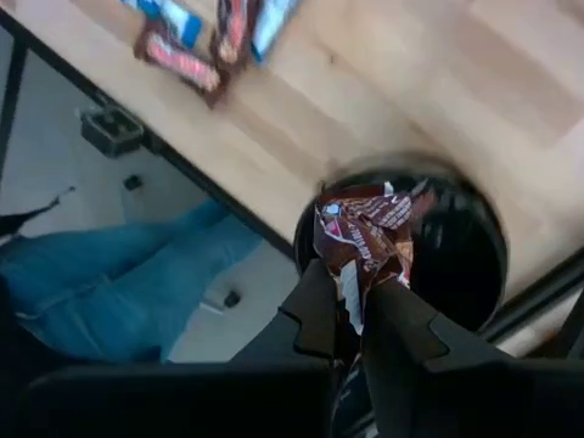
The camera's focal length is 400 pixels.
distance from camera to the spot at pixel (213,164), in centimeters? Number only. 44.0
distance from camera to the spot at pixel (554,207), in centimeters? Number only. 31.8
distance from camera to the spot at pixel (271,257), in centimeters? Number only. 150.0
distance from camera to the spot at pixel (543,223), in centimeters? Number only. 32.6
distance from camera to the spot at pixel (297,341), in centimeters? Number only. 6.4
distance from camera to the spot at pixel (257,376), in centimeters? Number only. 3.6
